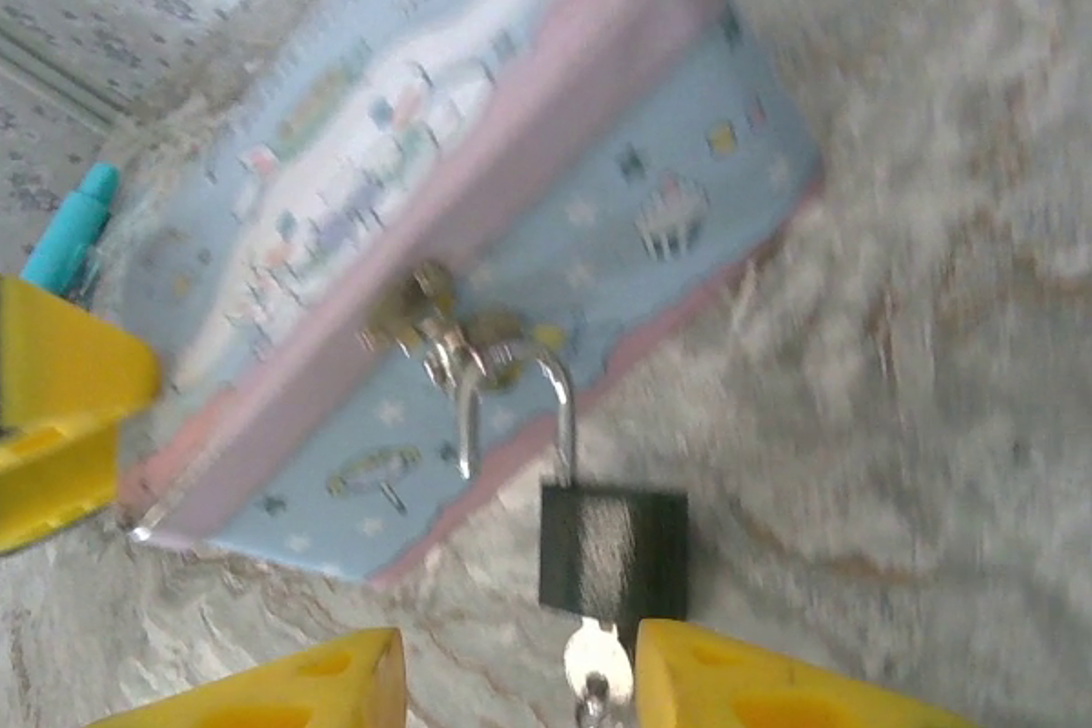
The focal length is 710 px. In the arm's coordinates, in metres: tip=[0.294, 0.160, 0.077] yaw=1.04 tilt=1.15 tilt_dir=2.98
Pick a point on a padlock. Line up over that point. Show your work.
Padlock: at (612, 550)
Where the gripper would land: (728, 711)
Offset right in the picture: about -0.009 m
Offset up in the picture: about 0.029 m
Picture right, in the arm's axes = (cos(yaw), sin(yaw)) = (cos(1.04), sin(1.04)) = (0.506, 0.862)
Picture up, in the arm's axes = (-sin(yaw), cos(yaw)) = (-0.862, 0.506)
Move = offset right * picture right + offset up * picture up = -0.009 * (0.506, 0.862) + 0.029 * (-0.862, 0.506) = (-0.030, 0.007) m
Target = tip + move = (0.294, 0.160) + (-0.030, 0.007) = (0.264, 0.167) m
Distance to move = sqrt((-0.030)^2 + 0.007^2) = 0.031 m
Already lined up (within 0.02 m)? 0.031 >= 0.02, so no
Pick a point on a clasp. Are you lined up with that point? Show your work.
Clasp: at (430, 326)
Where the gripper would land: (728, 711)
Offset right in the picture: about -0.022 m
Offset up in the picture: about 0.067 m
Picture right, in the arm's axes = (cos(yaw), sin(yaw)) = (cos(1.04), sin(1.04)) = (0.506, 0.862)
Picture up, in the arm's axes = (-sin(yaw), cos(yaw)) = (-0.862, 0.506)
Move = offset right * picture right + offset up * picture up = -0.022 * (0.506, 0.862) + 0.067 * (-0.862, 0.506) = (-0.069, 0.015) m
Target = tip + move = (0.294, 0.160) + (-0.069, 0.015) = (0.225, 0.175) m
Distance to move = sqrt((-0.069)^2 + 0.015^2) = 0.071 m
Lined up (within 0.02 m)? 0.071 >= 0.02, so no
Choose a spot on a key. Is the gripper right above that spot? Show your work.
Key: at (599, 672)
Where the gripper would land: (728, 711)
Offset right in the picture: about -0.025 m
Offset up in the picture: about 0.011 m
Picture right, in the arm's axes = (cos(yaw), sin(yaw)) = (cos(1.04), sin(1.04)) = (0.506, 0.862)
Picture up, in the arm's axes = (-sin(yaw), cos(yaw)) = (-0.862, 0.506)
Move = offset right * picture right + offset up * picture up = -0.025 * (0.506, 0.862) + 0.011 * (-0.862, 0.506) = (-0.022, -0.016) m
Target = tip + move = (0.294, 0.160) + (-0.022, -0.016) = (0.272, 0.144) m
Distance to move = sqrt((-0.022)^2 + (-0.016)^2) = 0.027 m
Lined up (within 0.02 m)? 0.027 >= 0.02, so no
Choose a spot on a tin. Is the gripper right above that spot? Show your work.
Tin: at (475, 190)
Where the gripper would land: (728, 711)
Offset right in the picture: about 0.000 m
Offset up in the picture: about 0.080 m
Picture right, in the arm's axes = (cos(yaw), sin(yaw)) = (cos(1.04), sin(1.04)) = (0.506, 0.862)
Picture up, in the arm's axes = (-sin(yaw), cos(yaw)) = (-0.862, 0.506)
Move = offset right * picture right + offset up * picture up = 0.000 * (0.506, 0.862) + 0.080 * (-0.862, 0.506) = (-0.069, 0.040) m
Target = tip + move = (0.294, 0.160) + (-0.069, 0.040) = (0.225, 0.200) m
Distance to move = sqrt((-0.069)^2 + 0.040^2) = 0.080 m
Lined up (within 0.02 m)? 0.080 >= 0.02, so no
